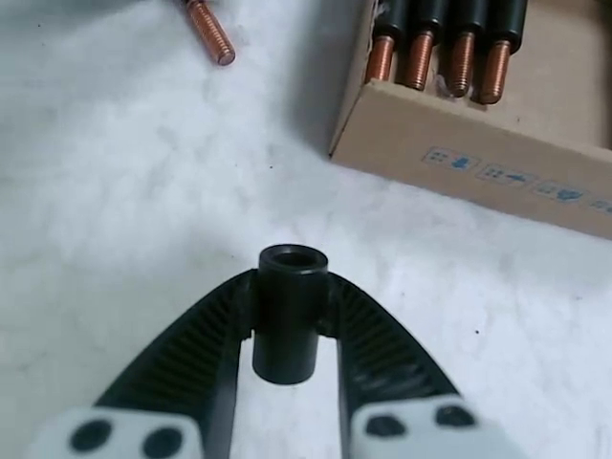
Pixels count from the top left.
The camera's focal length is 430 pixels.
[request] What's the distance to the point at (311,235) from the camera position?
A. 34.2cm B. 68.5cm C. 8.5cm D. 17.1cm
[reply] D
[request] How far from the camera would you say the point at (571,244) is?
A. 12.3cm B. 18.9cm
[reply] B
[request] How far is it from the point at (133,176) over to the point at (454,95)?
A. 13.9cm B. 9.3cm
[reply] A
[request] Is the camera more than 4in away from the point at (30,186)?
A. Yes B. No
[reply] A
